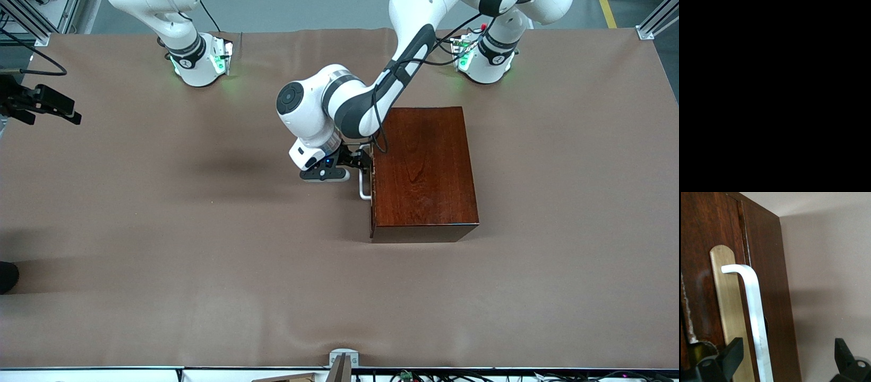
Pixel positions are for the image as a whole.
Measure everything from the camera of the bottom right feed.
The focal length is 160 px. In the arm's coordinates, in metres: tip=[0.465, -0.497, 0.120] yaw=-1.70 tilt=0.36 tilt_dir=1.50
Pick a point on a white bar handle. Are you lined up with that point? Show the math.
White bar handle: at (755, 317)
Going straight down, the gripper lands at: (818, 313)
Gap right in the image ≈ -0.022 m
Gap up in the image ≈ 0.035 m (measured parallel to the ground, though from here the point appears below the landing spot)
Image right, in the arm's axes = (cos(yaw), sin(yaw)) = (cos(-1.70), sin(-1.70)) = (-0.129, -0.992)
Image up, in the arm's axes = (-sin(yaw), cos(yaw)) = (0.992, -0.129)
Move = gap right · image right + gap up · image up = -0.022 · (-0.129, -0.992) + 0.035 · (0.992, -0.129) = (0.038, 0.017) m
New position = tip + move = (0.465, -0.497) + (0.038, 0.017) = (0.503, -0.480) m
Length of the move = √(0.038² + 0.017²) = 0.042 m
Lined up (within 0.02 m)? 0.042 ≥ 0.02, so no
